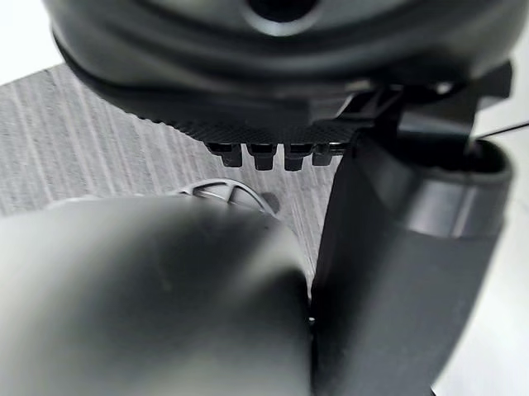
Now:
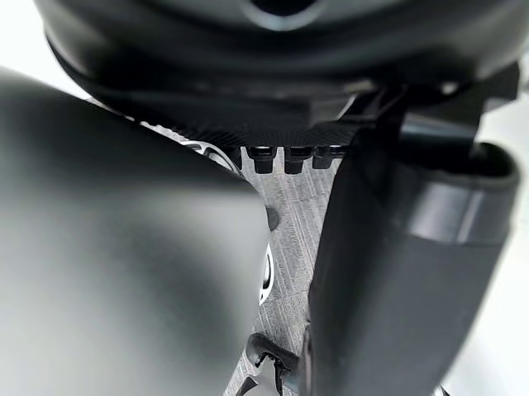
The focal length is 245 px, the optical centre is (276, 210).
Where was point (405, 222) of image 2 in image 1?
on the gripper
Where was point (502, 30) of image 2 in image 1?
on the gripper
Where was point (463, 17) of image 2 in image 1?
on the gripper
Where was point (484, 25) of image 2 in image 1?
on the gripper
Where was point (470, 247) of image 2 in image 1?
on the gripper
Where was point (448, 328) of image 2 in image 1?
on the gripper
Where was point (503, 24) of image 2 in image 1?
on the gripper
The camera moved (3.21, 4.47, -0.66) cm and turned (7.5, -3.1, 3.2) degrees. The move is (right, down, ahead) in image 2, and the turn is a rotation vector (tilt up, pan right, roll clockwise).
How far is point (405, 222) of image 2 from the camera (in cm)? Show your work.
Match in image 1: it moves with the camera, so can't triangulate
Depth by eye ~ 4.4 cm
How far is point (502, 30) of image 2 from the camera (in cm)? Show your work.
Match in image 1: it moves with the camera, so can't triangulate
Depth by eye ~ 3.9 cm
